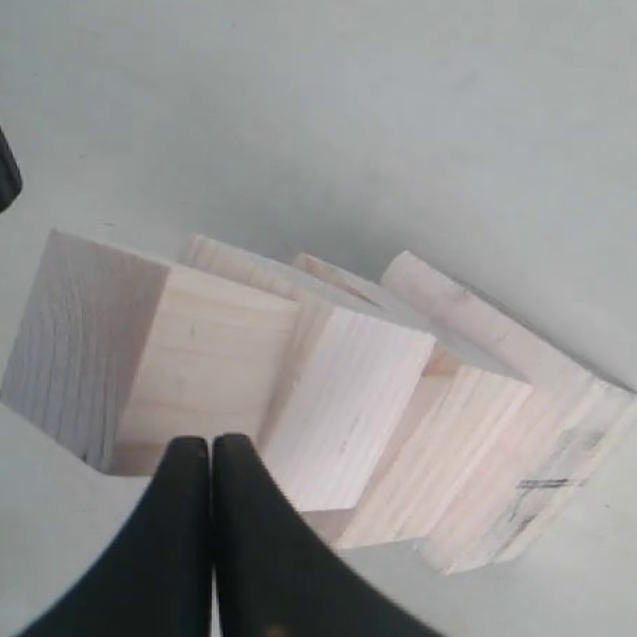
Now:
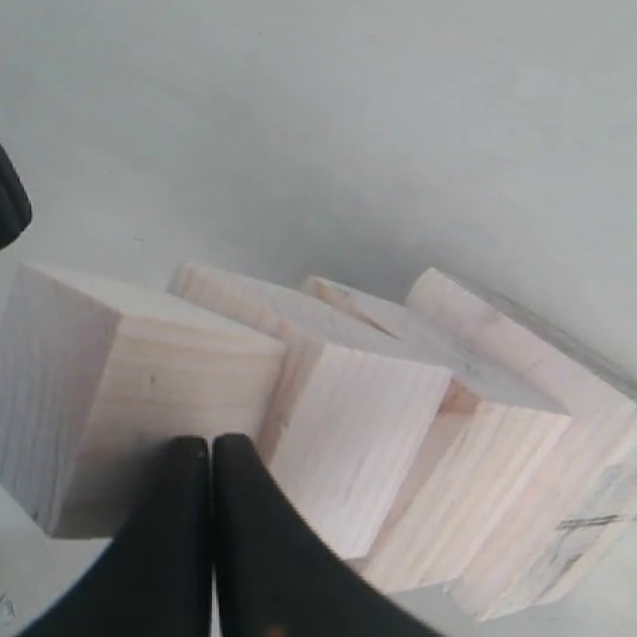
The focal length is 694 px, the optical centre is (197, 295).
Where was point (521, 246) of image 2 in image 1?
[482, 235]
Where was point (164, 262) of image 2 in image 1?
[136, 247]
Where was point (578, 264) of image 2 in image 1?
[534, 253]
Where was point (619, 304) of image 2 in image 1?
[570, 289]
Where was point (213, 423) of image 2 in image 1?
[239, 375]
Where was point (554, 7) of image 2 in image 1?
[516, 13]
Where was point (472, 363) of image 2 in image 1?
[446, 335]
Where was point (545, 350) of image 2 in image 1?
[510, 326]
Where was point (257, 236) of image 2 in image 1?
[230, 223]
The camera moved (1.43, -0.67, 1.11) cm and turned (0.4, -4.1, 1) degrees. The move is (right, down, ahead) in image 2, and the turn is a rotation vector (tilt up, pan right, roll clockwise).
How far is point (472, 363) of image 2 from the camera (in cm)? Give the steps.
Same point in image 1: (446, 335)
Lens distortion: small
Without the rotation = (446, 335) rotated by (-0.4, 4.1, -1) degrees = (504, 336)
Shift in x = 504 - 472 = 32 px
Pixels from centre = 504 - 197 = 307 px
Depth = (focal length * move right - pixels from centre * move ahead) / shift = (694 * 1.43 - 307 * 1.11) / 32 = (992.42 - 340.77) / 32 = 651.65 / 32 = 20.4 cm
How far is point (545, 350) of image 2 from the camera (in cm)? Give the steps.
Same point in image 1: (510, 326)
Lens distortion: small
Without the rotation = (510, 326) rotated by (-0.4, 4.1, -1) degrees = (573, 326)
Shift in x = 573 - 545 = 28 px
Pixels from centre = 573 - 197 = 376 px
Depth = (focal length * move right - pixels from centre * move ahead) / shift = (694 * 1.43 - 376 * 1.11) / 28 = (992.42 - 417.36) / 28 = 575.06 / 28 = 20.5 cm
